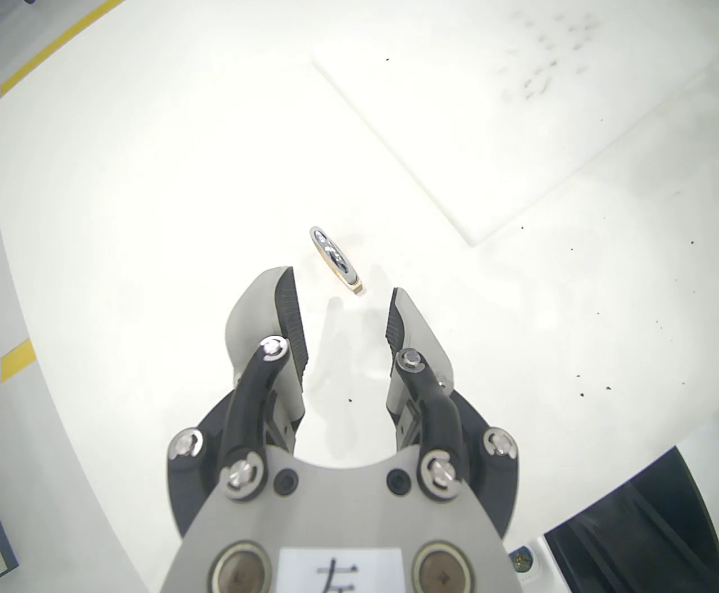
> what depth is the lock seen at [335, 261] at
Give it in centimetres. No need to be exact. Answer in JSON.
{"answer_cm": 18}
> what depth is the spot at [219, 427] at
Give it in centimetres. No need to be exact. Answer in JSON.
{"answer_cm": 7}
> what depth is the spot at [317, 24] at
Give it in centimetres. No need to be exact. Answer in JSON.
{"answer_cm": 21}
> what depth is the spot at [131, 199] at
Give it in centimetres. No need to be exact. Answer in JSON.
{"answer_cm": 21}
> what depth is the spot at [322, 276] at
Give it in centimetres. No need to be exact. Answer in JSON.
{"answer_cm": 20}
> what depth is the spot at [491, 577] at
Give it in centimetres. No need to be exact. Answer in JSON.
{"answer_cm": 4}
